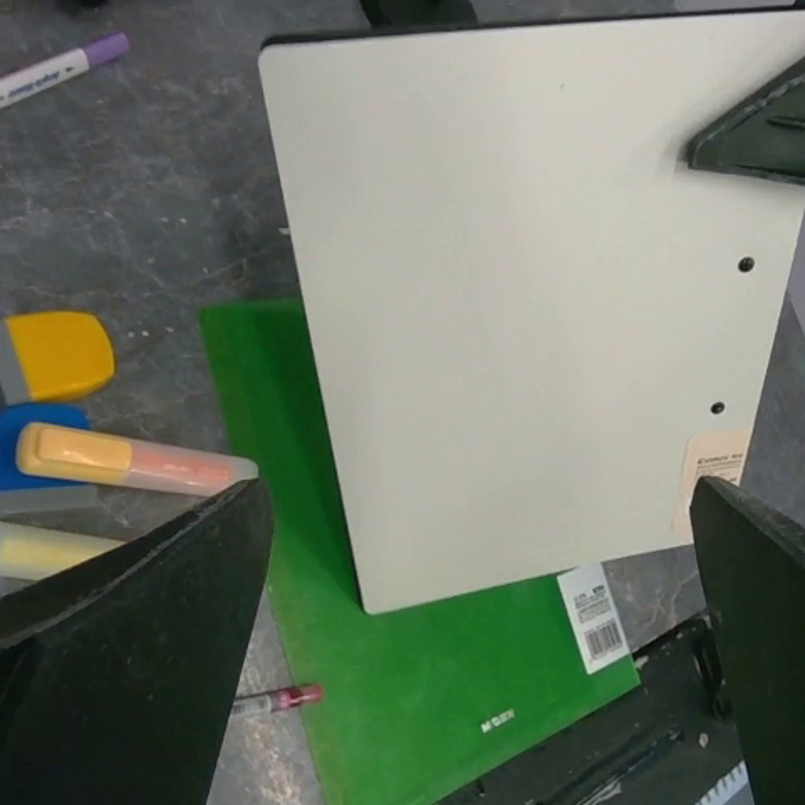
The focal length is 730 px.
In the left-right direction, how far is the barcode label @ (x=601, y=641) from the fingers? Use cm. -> That's 8.1cm right.
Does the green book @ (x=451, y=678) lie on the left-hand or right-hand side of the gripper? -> I'd say left.
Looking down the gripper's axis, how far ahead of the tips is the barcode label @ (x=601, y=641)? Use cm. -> Around 11.6cm forward.
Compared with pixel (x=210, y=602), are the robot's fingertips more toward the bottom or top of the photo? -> The robot's fingertips are nearer the top of the photo than pixel (x=210, y=602).
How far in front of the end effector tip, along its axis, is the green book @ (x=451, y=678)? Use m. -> 0.074m along the approach axis.
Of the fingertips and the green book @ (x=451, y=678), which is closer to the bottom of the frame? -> The green book @ (x=451, y=678) is closer to the bottom edge than the fingertips.
